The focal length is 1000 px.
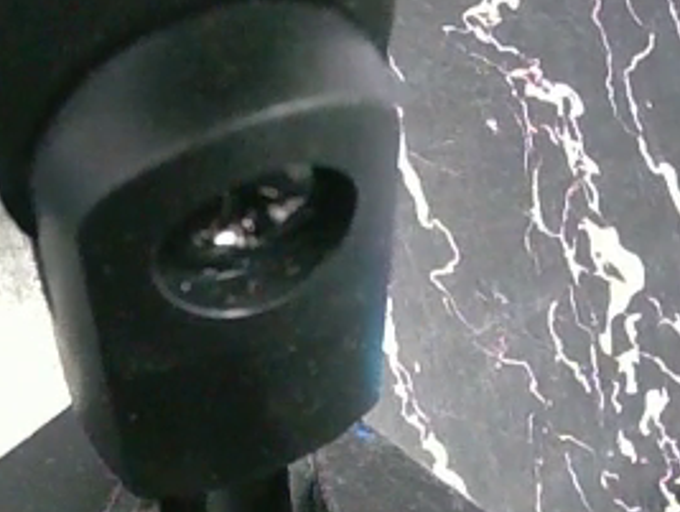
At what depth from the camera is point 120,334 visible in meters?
0.063

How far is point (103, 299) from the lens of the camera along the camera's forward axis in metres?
0.060

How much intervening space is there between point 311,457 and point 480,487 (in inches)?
12.40

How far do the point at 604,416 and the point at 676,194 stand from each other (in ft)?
0.390

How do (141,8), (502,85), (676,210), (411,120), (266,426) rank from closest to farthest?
1. (141,8)
2. (266,426)
3. (411,120)
4. (502,85)
5. (676,210)

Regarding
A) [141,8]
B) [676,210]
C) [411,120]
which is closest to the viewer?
[141,8]

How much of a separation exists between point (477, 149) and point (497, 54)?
49mm

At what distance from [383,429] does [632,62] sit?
0.755ft

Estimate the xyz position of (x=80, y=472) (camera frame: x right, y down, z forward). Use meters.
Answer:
(-0.023, 0.019, 0.087)

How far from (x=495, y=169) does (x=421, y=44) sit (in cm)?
6.2

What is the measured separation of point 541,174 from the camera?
44.7cm

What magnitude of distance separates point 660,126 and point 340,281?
455mm

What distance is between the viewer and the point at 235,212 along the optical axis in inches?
2.46

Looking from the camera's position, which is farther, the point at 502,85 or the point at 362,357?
the point at 502,85

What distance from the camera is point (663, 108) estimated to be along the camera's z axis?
0.494 metres

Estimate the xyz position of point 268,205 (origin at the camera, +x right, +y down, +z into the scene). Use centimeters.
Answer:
(-0.5, -0.3, 6.4)

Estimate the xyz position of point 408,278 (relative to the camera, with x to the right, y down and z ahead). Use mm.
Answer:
(26, 9, 401)

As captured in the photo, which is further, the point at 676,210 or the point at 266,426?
the point at 676,210

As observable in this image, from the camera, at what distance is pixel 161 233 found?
5.7 centimetres

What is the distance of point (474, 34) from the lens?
44.9 centimetres

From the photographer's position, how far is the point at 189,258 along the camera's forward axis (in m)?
0.062

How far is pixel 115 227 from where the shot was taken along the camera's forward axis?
5.6 cm

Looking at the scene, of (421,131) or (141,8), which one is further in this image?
(421,131)
